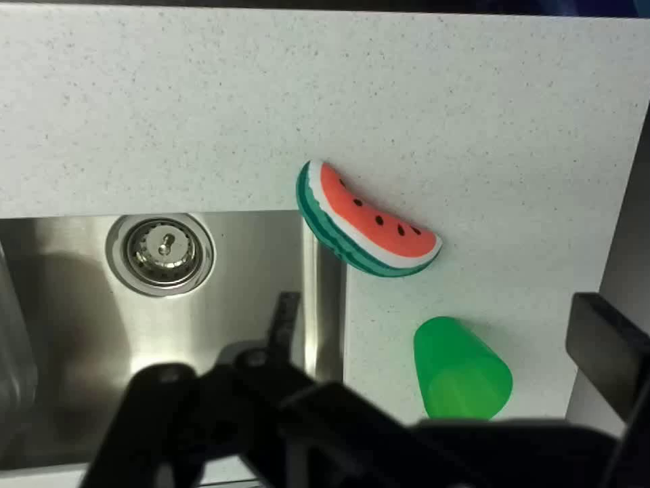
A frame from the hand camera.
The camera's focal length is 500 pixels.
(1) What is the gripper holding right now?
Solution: Nothing
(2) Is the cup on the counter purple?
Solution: No, it's green.
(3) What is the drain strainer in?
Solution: The drain strainer is in the bottom of the metal sink.
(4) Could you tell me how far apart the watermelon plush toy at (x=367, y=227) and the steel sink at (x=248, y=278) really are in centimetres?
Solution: 27.5 cm
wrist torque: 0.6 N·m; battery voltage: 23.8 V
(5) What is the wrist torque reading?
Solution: The wrist torque reads 0.6 N·m.
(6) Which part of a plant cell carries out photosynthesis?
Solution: The chloroplast
